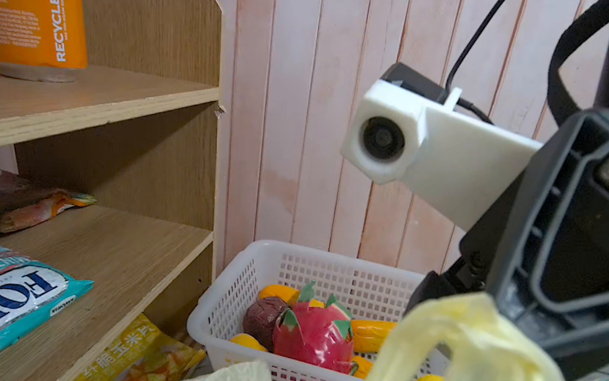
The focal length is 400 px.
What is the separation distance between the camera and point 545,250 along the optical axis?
0.337 feet

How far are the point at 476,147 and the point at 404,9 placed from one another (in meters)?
0.469

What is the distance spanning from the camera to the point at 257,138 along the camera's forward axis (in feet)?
2.196

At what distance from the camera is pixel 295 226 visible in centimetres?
69.2

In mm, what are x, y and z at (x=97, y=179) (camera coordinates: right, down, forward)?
(-249, -9, 482)

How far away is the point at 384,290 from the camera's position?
598 millimetres

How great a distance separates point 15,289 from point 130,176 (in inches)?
8.75

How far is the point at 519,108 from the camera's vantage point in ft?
1.909

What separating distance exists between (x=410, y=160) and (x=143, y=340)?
409 mm

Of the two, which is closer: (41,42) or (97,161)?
(41,42)

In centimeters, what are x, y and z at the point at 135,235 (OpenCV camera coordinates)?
(-18.7, 4.9, 43.3)

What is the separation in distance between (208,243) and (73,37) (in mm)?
236

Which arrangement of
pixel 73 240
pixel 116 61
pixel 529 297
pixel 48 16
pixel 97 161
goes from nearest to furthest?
pixel 529 297, pixel 48 16, pixel 73 240, pixel 116 61, pixel 97 161

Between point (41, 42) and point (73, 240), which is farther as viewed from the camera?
point (73, 240)

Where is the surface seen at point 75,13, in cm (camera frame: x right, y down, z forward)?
(-16.0, -11.3, 29.9)

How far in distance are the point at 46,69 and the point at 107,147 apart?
191 millimetres

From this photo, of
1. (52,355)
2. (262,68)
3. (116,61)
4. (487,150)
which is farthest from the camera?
(262,68)

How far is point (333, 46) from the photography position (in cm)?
61.6

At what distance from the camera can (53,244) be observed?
0.389 m

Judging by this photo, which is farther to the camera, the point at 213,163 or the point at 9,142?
the point at 213,163

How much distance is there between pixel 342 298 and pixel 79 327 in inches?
15.99

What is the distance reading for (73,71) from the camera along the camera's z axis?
30.7 cm

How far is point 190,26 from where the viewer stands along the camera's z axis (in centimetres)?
41.8
